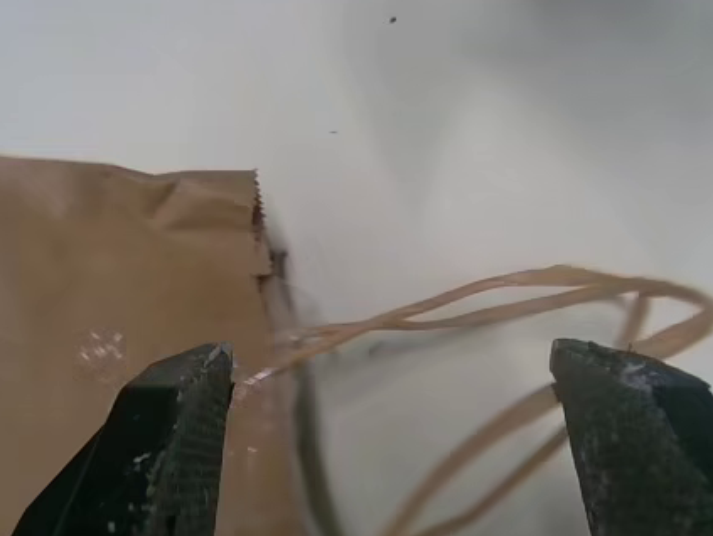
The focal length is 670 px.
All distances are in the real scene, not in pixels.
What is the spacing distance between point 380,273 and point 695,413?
146 millimetres

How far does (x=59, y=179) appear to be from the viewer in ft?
0.621

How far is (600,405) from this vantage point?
0.087 metres

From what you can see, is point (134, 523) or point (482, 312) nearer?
point (134, 523)

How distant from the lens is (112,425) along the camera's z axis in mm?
73

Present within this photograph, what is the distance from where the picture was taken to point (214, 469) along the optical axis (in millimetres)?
87

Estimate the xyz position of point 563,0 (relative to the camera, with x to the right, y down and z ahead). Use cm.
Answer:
(7.5, -9.7, 24.7)

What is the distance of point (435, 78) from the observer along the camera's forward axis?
25.5 centimetres

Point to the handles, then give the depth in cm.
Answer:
(528, 309), 18.1 cm

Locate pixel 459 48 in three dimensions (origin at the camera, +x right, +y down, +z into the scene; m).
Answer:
(0.039, -0.083, 0.258)

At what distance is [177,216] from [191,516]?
0.432 ft

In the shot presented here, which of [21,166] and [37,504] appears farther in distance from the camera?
[21,166]

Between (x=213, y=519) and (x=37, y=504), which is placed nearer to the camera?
(x=37, y=504)

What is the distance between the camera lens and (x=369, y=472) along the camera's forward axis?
176 mm

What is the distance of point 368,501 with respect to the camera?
17.1cm

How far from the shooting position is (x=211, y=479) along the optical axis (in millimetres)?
85

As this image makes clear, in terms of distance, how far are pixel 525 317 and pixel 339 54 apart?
6.24 inches

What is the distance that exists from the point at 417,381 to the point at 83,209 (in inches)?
4.18
